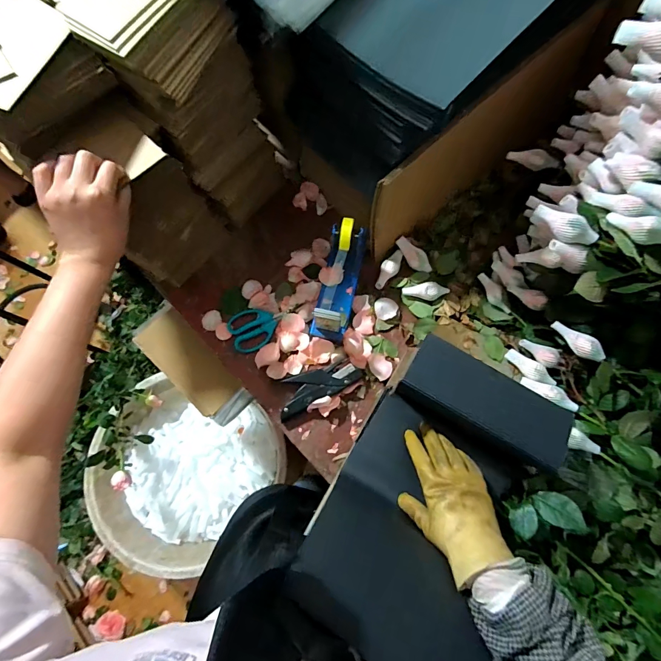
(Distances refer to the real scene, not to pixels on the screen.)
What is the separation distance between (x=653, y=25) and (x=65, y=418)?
2.339 ft

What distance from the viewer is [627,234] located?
0.477 metres

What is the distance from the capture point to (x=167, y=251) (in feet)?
2.073

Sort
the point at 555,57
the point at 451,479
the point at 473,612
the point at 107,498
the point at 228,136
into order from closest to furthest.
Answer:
the point at 473,612
the point at 451,479
the point at 228,136
the point at 555,57
the point at 107,498

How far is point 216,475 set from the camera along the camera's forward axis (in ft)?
3.866

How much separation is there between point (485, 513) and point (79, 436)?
139.5 centimetres

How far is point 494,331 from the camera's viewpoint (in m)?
0.666

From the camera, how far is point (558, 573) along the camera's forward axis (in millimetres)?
512

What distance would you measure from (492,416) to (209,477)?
970 millimetres

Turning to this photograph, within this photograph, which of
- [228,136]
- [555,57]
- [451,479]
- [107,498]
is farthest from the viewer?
[107,498]

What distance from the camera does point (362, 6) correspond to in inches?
17.61

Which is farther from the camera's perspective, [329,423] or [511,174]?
[511,174]

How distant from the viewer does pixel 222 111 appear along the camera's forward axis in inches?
20.80

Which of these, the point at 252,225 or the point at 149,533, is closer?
the point at 252,225

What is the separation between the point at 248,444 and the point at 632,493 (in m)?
1.005

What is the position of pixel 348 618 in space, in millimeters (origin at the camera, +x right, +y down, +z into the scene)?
(15, 244, 316)

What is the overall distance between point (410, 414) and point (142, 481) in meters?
1.031

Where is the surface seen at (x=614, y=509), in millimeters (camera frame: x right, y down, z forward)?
(381, 240, 502)

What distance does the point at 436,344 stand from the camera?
0.496m

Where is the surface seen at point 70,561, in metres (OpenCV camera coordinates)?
(-0.937, 0.832, 1.342)

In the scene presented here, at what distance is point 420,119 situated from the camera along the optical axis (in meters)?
0.426

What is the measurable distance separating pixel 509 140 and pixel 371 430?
1.999 feet

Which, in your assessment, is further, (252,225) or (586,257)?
(252,225)
